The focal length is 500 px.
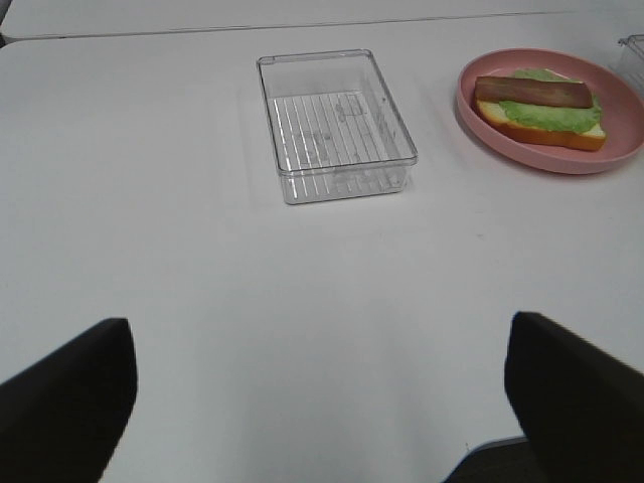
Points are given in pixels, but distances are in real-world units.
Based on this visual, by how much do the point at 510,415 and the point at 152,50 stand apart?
580 millimetres

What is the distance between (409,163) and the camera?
1.533 ft

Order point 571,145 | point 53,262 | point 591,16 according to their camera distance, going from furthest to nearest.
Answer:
point 591,16 > point 571,145 > point 53,262

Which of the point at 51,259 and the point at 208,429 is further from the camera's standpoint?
the point at 51,259

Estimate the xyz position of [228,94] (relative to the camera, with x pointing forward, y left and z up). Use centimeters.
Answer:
(59.6, 10.9, 15.0)

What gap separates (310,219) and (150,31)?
392mm

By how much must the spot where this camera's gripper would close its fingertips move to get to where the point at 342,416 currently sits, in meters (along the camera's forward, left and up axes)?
(0.233, -0.016, -0.108)

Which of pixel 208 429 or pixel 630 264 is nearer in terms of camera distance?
pixel 208 429

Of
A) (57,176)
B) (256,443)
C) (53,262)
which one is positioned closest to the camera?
(256,443)

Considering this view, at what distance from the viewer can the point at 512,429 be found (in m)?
0.355

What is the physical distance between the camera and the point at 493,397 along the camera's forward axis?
14.51 inches

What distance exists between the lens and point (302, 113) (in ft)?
1.901

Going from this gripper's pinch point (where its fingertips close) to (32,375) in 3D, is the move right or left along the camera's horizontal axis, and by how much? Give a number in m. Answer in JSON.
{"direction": "left", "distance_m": 0.051}

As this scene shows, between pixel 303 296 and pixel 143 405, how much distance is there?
144 mm

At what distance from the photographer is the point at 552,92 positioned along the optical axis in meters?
0.567

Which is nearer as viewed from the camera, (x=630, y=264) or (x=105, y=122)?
(x=630, y=264)

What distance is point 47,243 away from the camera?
1.453 feet

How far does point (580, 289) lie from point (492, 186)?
132 mm

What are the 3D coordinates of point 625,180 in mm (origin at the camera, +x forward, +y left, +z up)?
(525, -319, 41)

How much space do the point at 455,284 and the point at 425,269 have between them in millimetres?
28

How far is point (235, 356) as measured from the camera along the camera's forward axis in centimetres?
38.0

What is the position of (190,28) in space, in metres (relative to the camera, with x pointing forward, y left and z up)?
(0.686, 0.177, 0.262)

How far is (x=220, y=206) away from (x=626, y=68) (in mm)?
552

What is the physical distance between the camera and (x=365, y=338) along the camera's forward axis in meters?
0.394

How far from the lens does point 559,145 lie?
1.786 feet

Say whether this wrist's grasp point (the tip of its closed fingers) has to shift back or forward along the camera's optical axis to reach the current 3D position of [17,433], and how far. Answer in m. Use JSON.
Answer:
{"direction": "back", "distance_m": 0.045}

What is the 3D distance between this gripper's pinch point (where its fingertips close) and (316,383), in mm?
264
